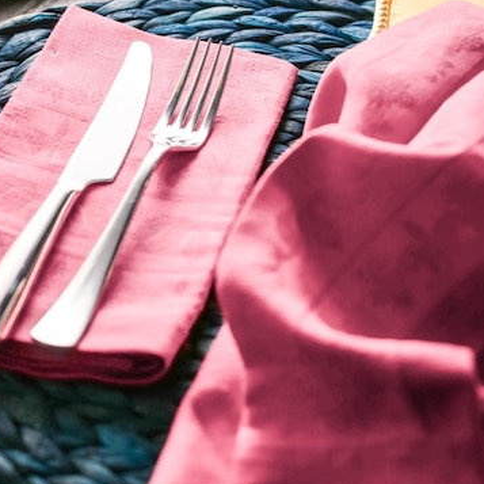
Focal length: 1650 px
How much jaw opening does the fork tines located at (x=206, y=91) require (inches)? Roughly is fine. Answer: 1
